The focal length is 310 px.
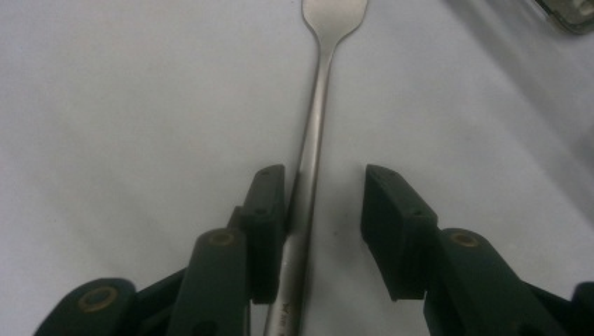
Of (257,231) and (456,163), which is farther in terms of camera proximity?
(456,163)

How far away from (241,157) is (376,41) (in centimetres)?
6.4

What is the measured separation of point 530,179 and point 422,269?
72 millimetres

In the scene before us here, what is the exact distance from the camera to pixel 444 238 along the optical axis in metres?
0.066

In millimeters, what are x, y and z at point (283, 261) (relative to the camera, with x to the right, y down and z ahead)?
(-4, 30, 99)

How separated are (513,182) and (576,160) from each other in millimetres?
24

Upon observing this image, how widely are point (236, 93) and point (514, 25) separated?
0.104 meters

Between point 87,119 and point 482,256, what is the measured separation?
13.0 centimetres

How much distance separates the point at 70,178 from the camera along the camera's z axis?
0.367ft

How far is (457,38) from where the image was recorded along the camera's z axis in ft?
0.359

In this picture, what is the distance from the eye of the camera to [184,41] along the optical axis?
0.111 meters

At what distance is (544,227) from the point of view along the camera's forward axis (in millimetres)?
110

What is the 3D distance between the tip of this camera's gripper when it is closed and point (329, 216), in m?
0.012

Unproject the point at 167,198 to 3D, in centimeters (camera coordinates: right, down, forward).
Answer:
(-4.7, 1.1, 11.2)

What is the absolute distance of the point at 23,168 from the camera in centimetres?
11.2

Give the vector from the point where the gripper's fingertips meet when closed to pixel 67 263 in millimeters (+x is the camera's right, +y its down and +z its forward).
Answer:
(-94, 29, 0)

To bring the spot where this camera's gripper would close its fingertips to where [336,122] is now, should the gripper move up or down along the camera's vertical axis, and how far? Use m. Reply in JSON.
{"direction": "up", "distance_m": 0.023}

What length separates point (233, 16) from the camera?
0.110 metres

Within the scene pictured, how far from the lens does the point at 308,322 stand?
112 millimetres

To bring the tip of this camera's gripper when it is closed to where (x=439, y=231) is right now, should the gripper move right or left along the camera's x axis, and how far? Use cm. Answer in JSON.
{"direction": "right", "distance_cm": 2.3}

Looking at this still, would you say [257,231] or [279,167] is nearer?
[257,231]

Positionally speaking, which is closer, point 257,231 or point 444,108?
point 257,231

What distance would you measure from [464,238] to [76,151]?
0.128 m

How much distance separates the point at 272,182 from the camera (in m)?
0.082

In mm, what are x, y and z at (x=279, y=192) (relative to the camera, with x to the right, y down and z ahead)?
(-5, 7, 82)
